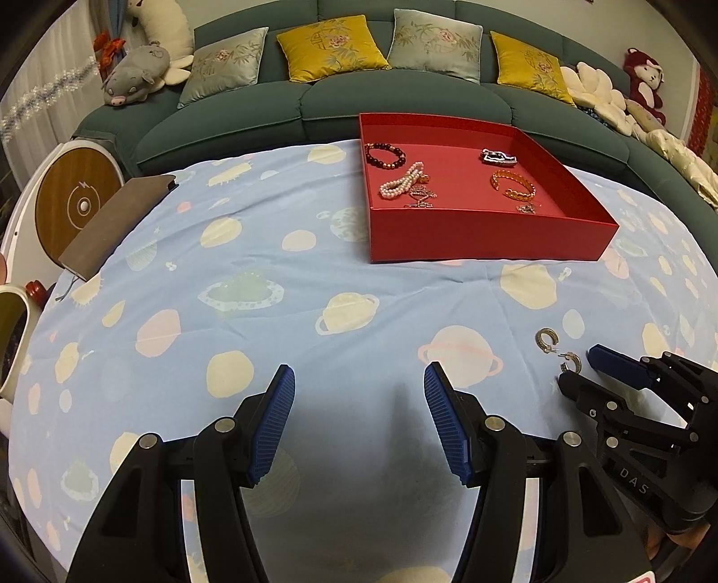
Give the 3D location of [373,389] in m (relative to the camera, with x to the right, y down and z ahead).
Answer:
(0.007, 0.050, 0.152)

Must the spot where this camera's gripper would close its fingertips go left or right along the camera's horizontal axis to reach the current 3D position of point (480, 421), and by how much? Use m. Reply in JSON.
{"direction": "right", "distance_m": 0.039}

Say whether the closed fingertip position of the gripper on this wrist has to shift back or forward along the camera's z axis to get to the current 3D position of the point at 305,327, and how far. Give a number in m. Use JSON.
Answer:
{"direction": "forward", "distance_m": 0.048}

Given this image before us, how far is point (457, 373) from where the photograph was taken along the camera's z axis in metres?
0.156

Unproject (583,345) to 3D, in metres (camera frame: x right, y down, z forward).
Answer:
(0.167, 0.033, 0.158)

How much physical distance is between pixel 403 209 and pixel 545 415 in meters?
0.159

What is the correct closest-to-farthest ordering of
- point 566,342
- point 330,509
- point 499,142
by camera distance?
point 330,509, point 566,342, point 499,142

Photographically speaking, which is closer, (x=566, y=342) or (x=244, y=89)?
(x=566, y=342)

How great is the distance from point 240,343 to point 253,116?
2.798 ft

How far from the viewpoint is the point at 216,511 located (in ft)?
0.140

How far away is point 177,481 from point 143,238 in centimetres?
30.9

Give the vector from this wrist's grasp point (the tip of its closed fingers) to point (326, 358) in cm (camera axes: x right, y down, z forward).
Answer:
(-2.1, 0.0, 3.4)

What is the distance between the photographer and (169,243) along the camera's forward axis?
23.9 centimetres

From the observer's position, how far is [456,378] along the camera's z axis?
154mm

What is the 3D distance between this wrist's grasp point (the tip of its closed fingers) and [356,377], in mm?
28

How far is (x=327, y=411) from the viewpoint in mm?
145

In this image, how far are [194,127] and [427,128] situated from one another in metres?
0.843

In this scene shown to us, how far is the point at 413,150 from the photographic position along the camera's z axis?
329mm

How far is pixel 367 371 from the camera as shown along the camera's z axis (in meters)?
0.159

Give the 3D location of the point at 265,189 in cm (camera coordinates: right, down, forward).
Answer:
(-10.7, -12.5, 28.2)

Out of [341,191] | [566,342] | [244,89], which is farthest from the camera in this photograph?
[244,89]

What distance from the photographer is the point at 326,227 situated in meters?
0.238

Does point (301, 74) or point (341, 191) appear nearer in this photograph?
point (341, 191)

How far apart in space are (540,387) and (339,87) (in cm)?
95.8

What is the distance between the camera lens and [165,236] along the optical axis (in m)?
0.248

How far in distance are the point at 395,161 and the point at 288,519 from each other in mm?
344
